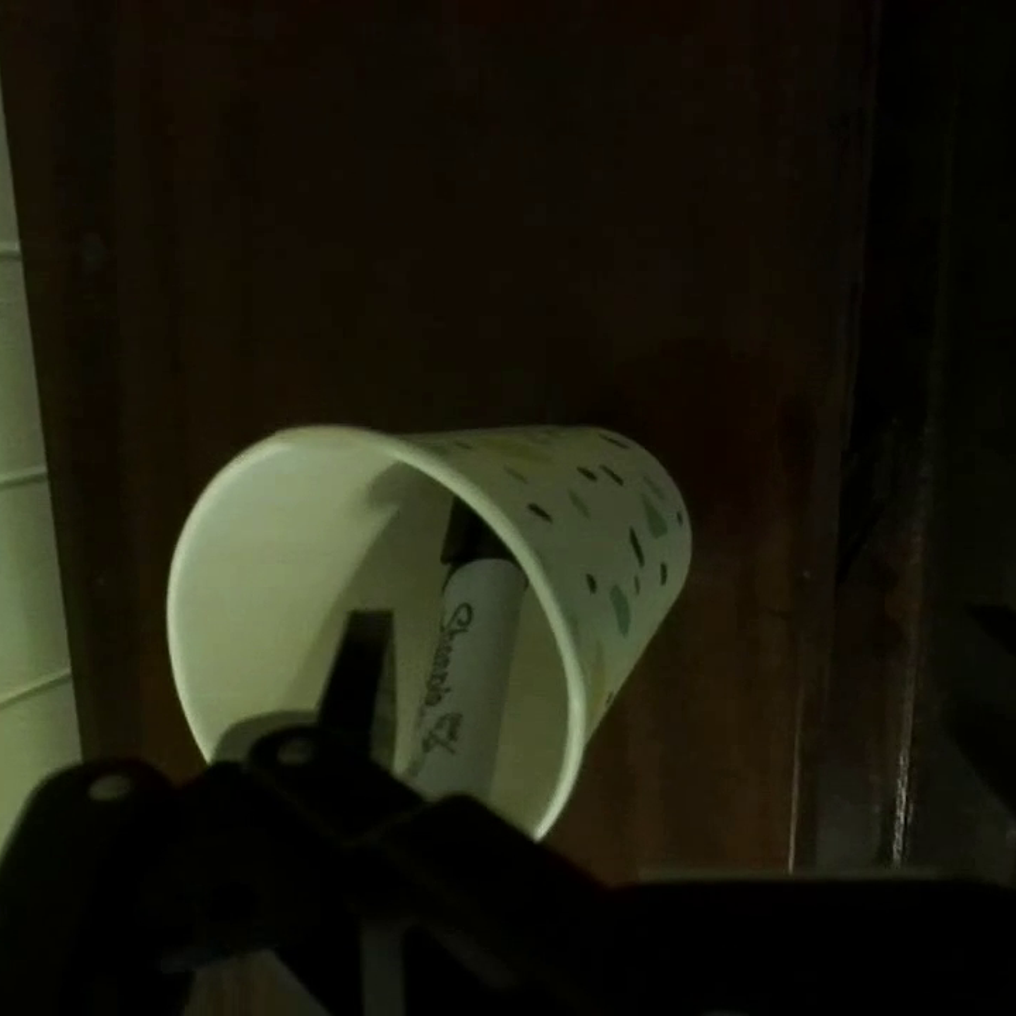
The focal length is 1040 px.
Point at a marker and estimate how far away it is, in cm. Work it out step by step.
Location: (467, 663)
Edges: (434, 648), (509, 662)
Apparent span = sqrt((509 - 434)^2 + (662 - 648)^2) = 76 px
Physical span: about 1.6 cm
Distance from the camera = focal length * physical span / apparent span = 1040 * 1.6 / 76 = 21.9 cm
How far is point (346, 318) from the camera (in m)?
0.319
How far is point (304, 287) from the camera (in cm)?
32.4
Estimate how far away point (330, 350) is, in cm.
32.4
